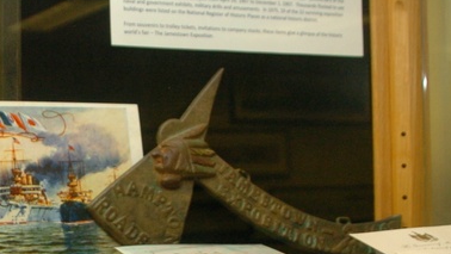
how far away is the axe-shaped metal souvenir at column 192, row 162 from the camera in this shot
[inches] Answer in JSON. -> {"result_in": 41.1}
